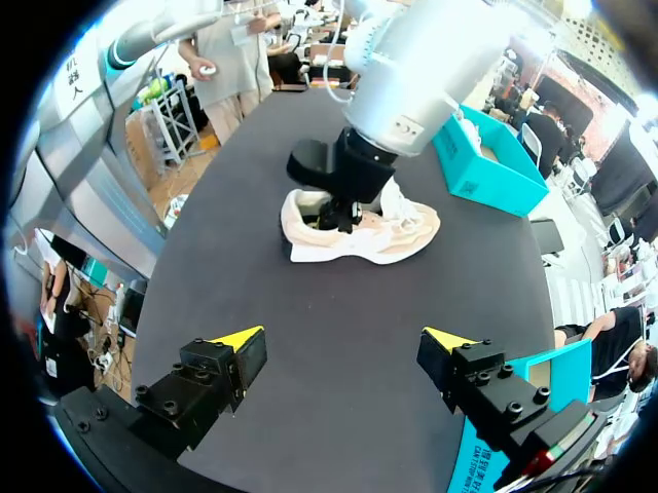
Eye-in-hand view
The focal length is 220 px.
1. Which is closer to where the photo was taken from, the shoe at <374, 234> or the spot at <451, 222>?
the shoe at <374, 234>
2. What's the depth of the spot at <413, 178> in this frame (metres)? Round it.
0.50 metres
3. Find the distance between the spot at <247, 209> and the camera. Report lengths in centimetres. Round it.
41 centimetres
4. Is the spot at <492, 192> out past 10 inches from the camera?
yep
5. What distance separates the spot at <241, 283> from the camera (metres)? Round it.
0.34 metres
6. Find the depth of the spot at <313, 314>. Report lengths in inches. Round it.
13 inches
